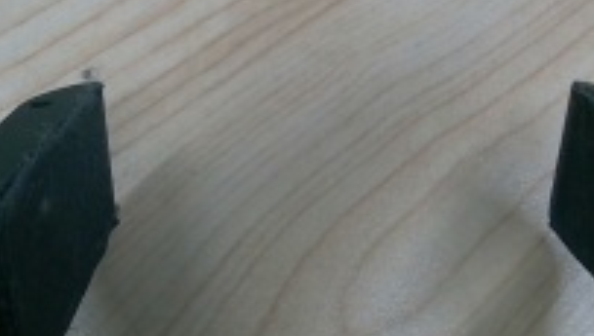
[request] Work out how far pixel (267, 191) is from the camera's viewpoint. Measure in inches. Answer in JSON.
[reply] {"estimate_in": 4.3}
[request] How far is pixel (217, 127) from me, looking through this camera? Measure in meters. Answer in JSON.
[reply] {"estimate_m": 0.113}
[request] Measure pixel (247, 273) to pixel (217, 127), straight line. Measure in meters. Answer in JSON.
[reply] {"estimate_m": 0.027}
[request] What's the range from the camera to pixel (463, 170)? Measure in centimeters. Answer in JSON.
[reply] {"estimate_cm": 11.2}
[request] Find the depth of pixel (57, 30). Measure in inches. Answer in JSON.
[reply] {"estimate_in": 4.7}
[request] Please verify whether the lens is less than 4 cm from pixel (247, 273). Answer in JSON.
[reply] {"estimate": false}
